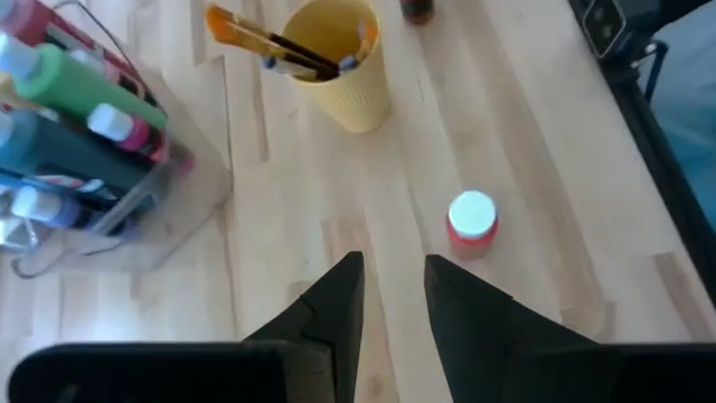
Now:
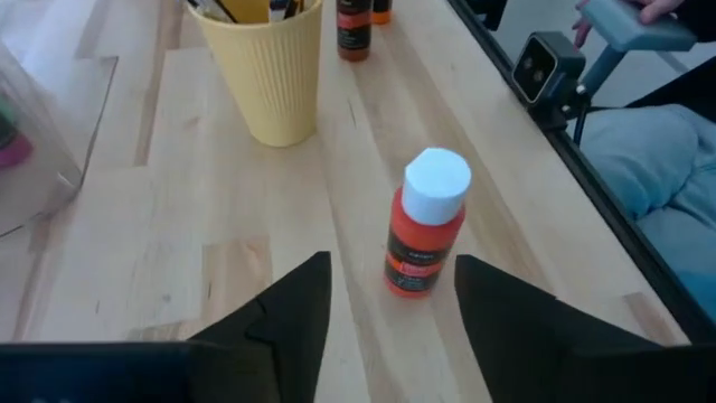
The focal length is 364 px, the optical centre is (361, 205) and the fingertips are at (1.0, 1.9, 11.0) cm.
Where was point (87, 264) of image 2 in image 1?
[254, 240]
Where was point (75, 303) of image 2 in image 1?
[255, 267]
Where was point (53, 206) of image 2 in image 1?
[221, 198]
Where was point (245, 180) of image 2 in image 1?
[341, 166]
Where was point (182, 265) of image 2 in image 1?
[311, 238]
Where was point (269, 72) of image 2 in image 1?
[347, 98]
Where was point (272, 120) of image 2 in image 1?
[355, 116]
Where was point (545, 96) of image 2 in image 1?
[613, 52]
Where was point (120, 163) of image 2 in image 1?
[252, 160]
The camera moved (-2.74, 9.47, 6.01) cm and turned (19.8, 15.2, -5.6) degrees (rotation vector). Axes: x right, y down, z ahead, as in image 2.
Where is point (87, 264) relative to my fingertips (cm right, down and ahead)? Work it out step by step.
Match in image 1: (254, 240)
Lens distortion: small
Without the rotation = (254, 240) rotated by (-19.8, -15.2, 5.6) degrees = (107, 373)
Disparity in y = 373 - 264 = 109 px
Pixels from centre = 373 - 205 = 168 px
Depth = (focal length * move down - pixels from centre * move ahead) / disparity = (364 * 9.47 - 168 * 6.01) / 109 = (3447.08 - 1009.68) / 109 = 2437.4 / 109 = 22.4 cm
Right of the camera ≈ -17.1 cm
Down from the camera ≈ 3.7 cm
From the fingertips = (right, down, depth) - fingertips = (-17.1, 3.7, 22.4) - (1.0, 1.9, 11.0) = (-18.1, 1.8, 11.4) cm
Would the fingertips close on that exact spot? no
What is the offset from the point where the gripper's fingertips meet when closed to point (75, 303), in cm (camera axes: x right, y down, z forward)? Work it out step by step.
Match in image 1: (255, 267)
Lens distortion: small
Without the rotation = (255, 267) rotated by (-19.8, -15.2, 5.6) degrees = (98, 411)
Disparity in y = 411 - 303 = 108 px
Pixels from centre = 411 - 205 = 206 px
Depth = (focal length * move down - pixels from centre * move ahead) / disparity = (364 * 9.47 - 206 * 6.01) / 108 = (3447.08 - 1238.06) / 108 = 2209.02 / 108 = 20.5 cm
Right of the camera ≈ -16.3 cm
Down from the camera ≈ 5.7 cm
From the fingertips = (right, down, depth) - fingertips = (-16.3, 5.7, 20.5) - (1.0, 1.9, 11.0) = (-17.3, 3.8, 9.5) cm
Would the fingertips close on that exact spot? no
